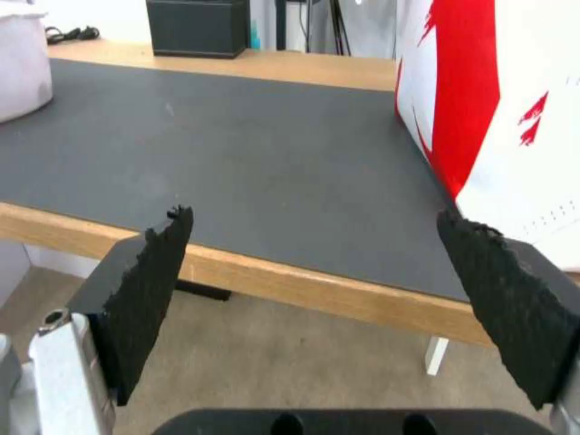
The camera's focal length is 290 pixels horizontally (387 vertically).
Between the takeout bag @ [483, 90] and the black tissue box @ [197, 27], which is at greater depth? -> The black tissue box.
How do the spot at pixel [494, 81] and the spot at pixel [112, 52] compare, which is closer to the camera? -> The spot at pixel [494, 81].
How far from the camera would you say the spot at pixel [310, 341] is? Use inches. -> Around 45.9 inches.
